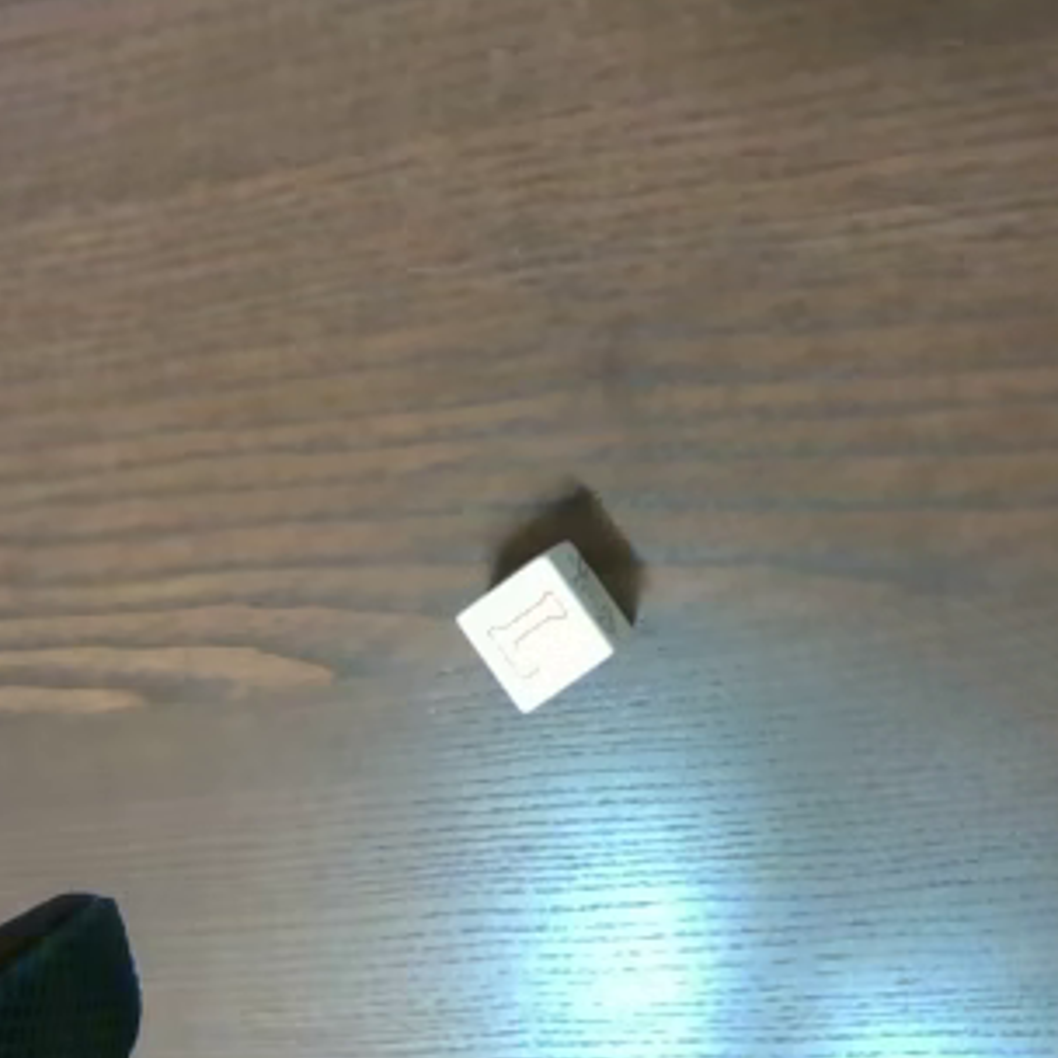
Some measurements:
The real width of the white block at <548, 624> is roughly three centimetres.
Relative to the camera, the white block at <548, 624> sits at a depth of twenty-eight centimetres.
